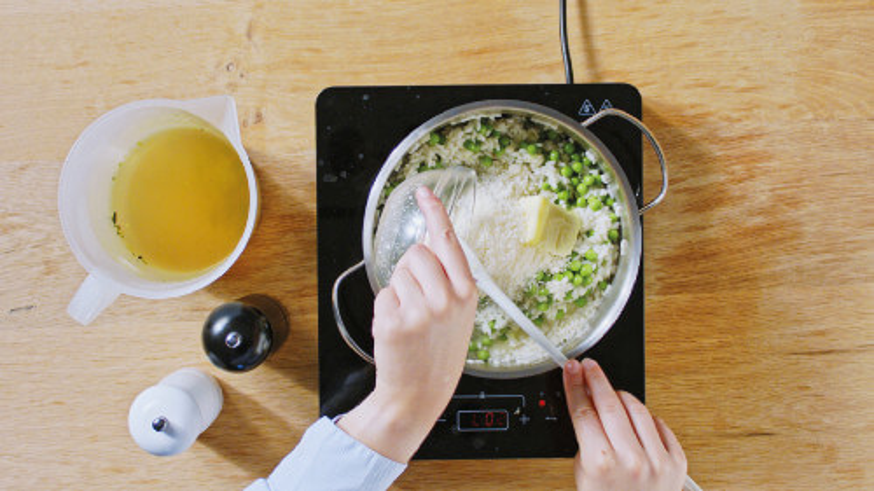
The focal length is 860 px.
what depth is the black induction cooktop at
Measure in centimeters. -> 73.9 cm
how far apart the white salt grinder at x=175, y=411 and the plastic measuring jug at x=98, y=191
Measure in centimeters. -> 19.4 cm
From where this photo was taken, how far away is the black pepper grinder at x=243, y=332? Measure in centimeters. -> 70.9 cm
How far into the scene is the white salt grinder at x=175, y=411, counting from the camera? Measure in centimeters. -> 71.5 cm
Need depth of the pat of butter from the camera. Measure in centimeters. -> 69.1 cm
Distance from camera to the plastic measuring jug: does it exceed 200 cm? Reply YES or NO. -> NO
